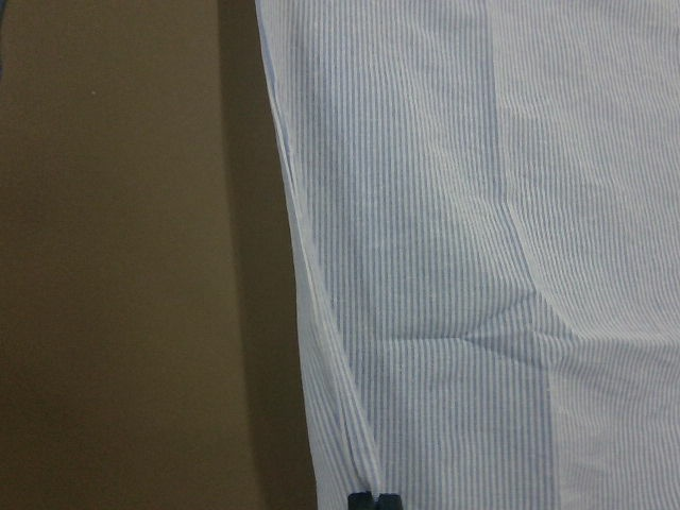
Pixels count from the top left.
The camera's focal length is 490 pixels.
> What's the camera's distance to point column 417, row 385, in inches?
8.1 in
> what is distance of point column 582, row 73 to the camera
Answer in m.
0.268 m
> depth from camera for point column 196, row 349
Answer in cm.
19.5 cm
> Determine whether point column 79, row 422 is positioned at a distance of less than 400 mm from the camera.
Yes
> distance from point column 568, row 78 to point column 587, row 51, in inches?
0.9 in
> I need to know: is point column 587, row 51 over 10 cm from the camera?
Yes
